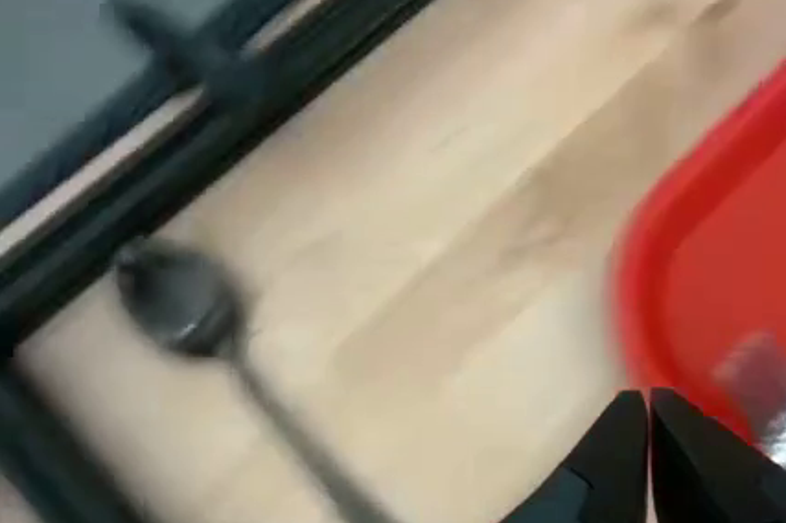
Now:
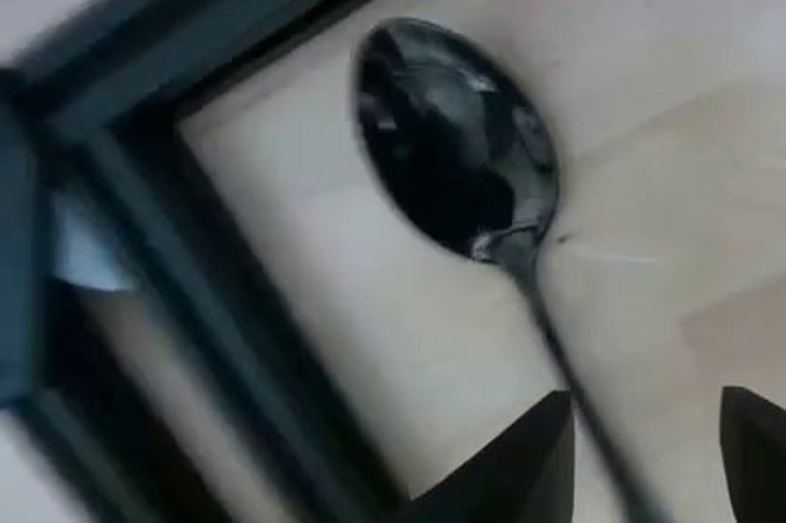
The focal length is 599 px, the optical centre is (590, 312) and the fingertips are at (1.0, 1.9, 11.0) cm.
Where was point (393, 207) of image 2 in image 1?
[148, 344]
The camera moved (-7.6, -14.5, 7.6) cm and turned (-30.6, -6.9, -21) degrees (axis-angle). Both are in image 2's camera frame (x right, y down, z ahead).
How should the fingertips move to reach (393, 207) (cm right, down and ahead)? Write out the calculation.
Same point in image 1: (148, 344)
Lens distortion: small
Corrected for the turn = (148, 344) rotated by (30.6, 6.9, 21) degrees = (259, -160)
Parallax in y = -160 - 207 = -367 px
Pixels from centre = -160 - 312 = -472 px
Depth = (focal length * move down - pixels from centre * move ahead) / parallax = (599 * (-14.5) - (-472) * 7.6) / (-367) = (-8685.5 - (-3587.2)) / (-367) = -5098.3 / (-367) = 13.9 cm
Right of the camera = (x - centre x) * depth / focal length = (393 - 590) * 13.9 / 599 = -4.6 cm
Down from the camera = (y - centre y) * depth / focal length = (207 - 312) * 13.9 / 599 = -2.4 cm
From the fingertips = (right, down, depth) - fingertips = (-4.6, -2.4, 13.9) - (1.0, 1.9, 11.0) = (-5.6, -4.3, 2.9) cm
Between the fingers? no
